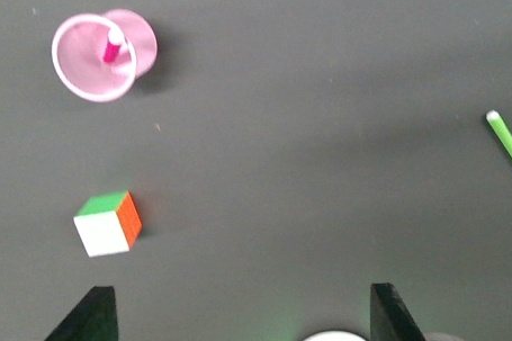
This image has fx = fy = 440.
In gripper coordinates, the offset from the fingertips to the pink cup at (84, 64) is 0.211 m to the left, 0.129 m up and 0.359 m forward.
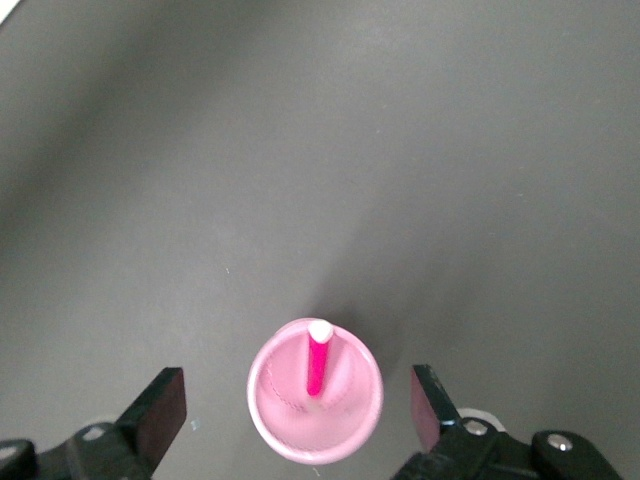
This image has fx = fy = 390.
In gripper coordinates, the offset from the fingertips to the pink cup at (312, 430) is 0.002 m to the right, 0.088 m down and 0.117 m forward.
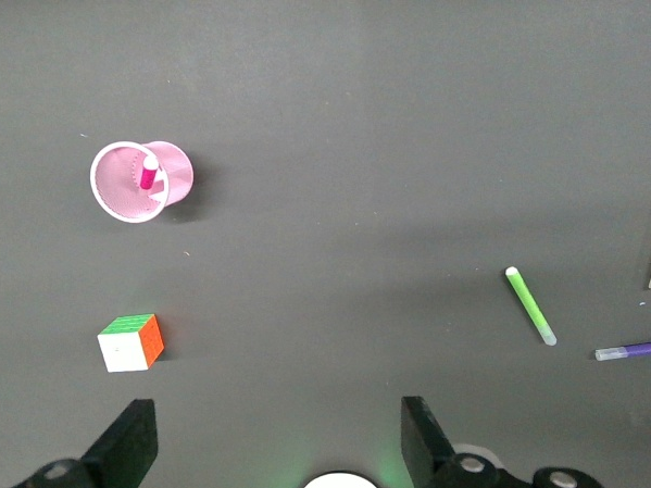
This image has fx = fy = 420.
In gripper coordinates, the offset from the fingertips to the pink marker at (149, 162) is 0.160 m to the left, 0.147 m up and 0.302 m forward.
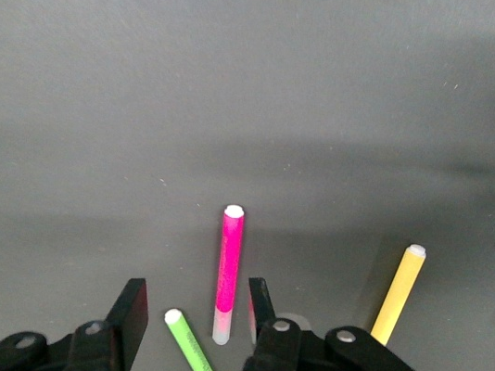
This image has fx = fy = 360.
In gripper coordinates, the offset from the fingertips to the pink marker at (234, 212) is 0.022 m to the right, 0.022 m up and 0.133 m forward.
